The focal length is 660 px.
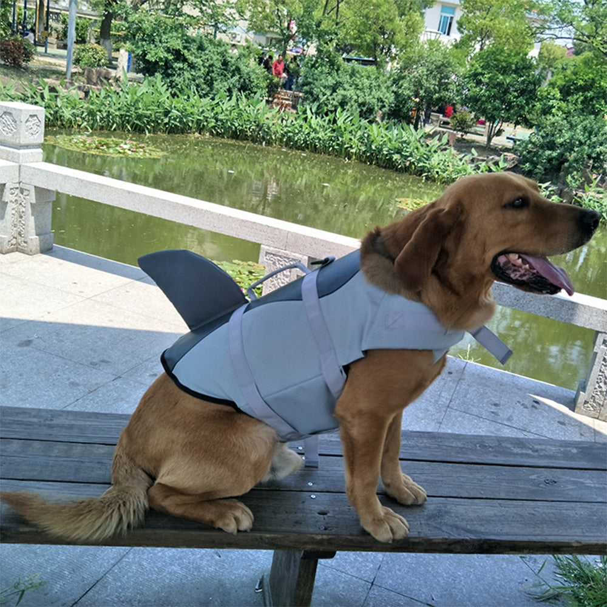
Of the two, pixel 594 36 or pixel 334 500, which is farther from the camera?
pixel 594 36

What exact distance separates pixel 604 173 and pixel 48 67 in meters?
21.1

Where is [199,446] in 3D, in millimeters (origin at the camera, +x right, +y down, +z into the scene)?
(-333, 457, 2104)

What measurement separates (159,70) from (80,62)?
669 cm

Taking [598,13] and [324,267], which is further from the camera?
[598,13]

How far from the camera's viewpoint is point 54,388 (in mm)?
4266

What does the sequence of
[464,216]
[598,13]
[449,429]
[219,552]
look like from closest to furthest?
[464,216] < [219,552] < [449,429] < [598,13]

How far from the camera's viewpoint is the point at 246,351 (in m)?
2.18

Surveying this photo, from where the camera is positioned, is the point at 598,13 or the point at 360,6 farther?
the point at 360,6

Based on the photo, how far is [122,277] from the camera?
6438 millimetres

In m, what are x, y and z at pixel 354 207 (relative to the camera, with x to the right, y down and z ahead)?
(0.96, -1.81, 12.45)

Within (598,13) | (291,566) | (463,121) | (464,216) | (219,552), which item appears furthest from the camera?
(463,121)

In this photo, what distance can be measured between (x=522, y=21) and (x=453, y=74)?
15.6 feet

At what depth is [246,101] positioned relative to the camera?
18625mm

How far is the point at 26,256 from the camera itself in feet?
21.4

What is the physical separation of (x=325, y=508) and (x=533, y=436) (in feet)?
9.00

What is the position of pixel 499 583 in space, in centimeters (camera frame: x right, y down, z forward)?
(92, 131, 308)

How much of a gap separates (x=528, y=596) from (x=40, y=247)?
5510 mm

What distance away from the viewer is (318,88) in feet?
70.4

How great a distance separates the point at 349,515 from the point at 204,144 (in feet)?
49.9

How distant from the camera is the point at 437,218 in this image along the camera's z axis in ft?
6.64

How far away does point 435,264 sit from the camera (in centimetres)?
209

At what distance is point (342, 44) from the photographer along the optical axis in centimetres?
2797
